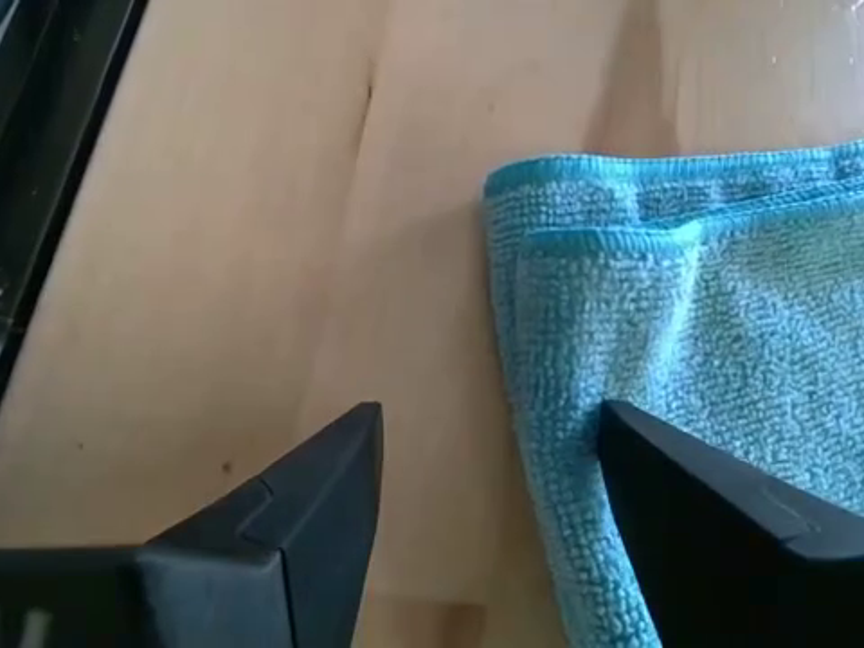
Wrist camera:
gripper to the light blue towel near (x=753, y=290) move?? left right up down fwd back
2.4 inches to the right, then 0.7 inches up, then 1.3 inches forward
